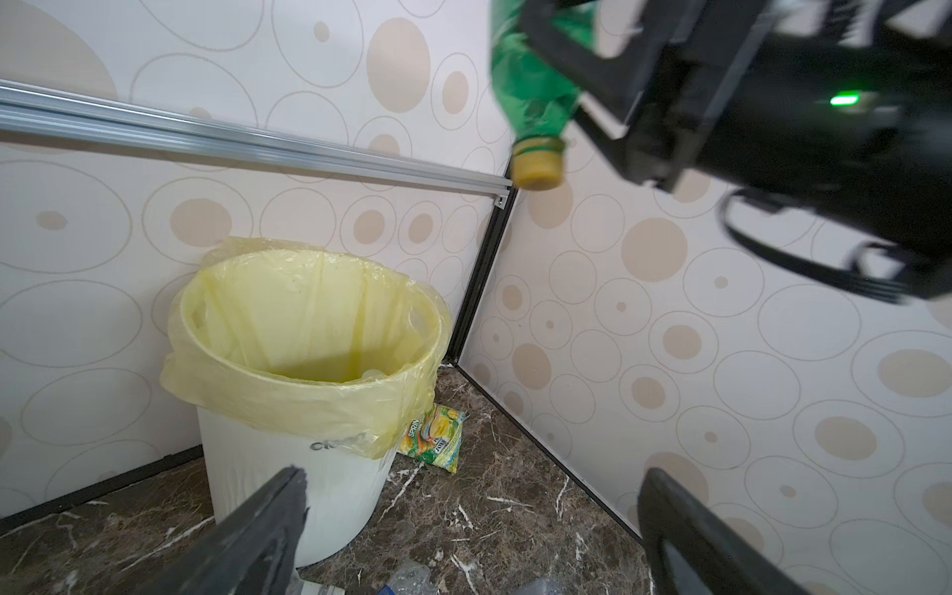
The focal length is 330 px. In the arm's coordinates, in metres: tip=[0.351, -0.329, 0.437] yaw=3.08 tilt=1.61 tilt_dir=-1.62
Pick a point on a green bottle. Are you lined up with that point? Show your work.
Green bottle: at (537, 95)
Spot straight below the gripper: below the image
Gap right in the image ~ 0.005 m
Gap up in the image ~ 0.135 m
Image right, in the arm's axes = (cos(yaw), sin(yaw)) = (cos(3.08), sin(3.08)) = (-0.998, 0.062)
Image up, in the arm's axes = (-sin(yaw), cos(yaw)) = (-0.062, -0.998)
Move = gap right * image right + gap up * image up = 0.005 * (-0.998, 0.062) + 0.135 * (-0.062, -0.998) = (-0.013, -0.134) m
New position = tip + move = (0.351, -0.329) + (-0.013, -0.134) = (0.338, -0.463) m
Distance to move = sqrt((-0.013)**2 + (-0.134)**2) = 0.135 m
Lined up (within 0.02 m)? 0.135 >= 0.02, so no
